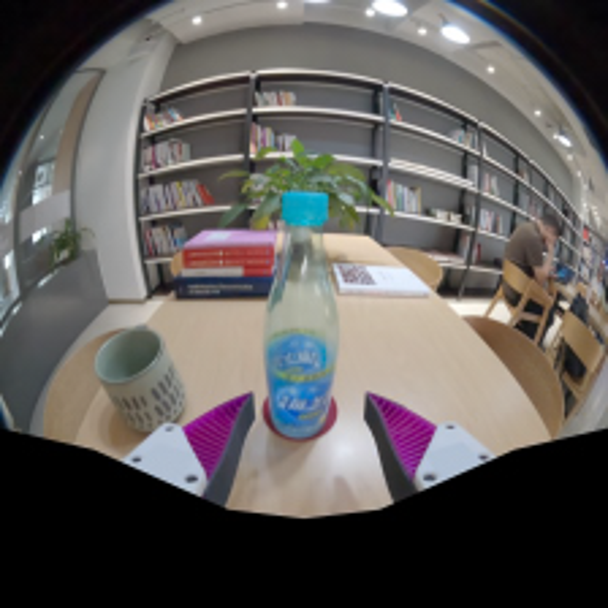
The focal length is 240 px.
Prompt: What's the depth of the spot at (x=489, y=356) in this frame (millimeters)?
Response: It's roughly 333 millimeters from the lens.

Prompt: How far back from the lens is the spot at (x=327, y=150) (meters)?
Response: Estimated at 1.758 meters.

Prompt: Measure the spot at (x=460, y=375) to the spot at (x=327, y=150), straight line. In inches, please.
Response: roughly 80.9 inches

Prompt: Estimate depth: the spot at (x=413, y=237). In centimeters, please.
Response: Somewhere near 220.2 centimeters.

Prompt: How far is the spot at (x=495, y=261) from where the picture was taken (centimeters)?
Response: Looks like 229.5 centimeters.

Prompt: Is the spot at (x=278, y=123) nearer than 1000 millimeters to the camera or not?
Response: no

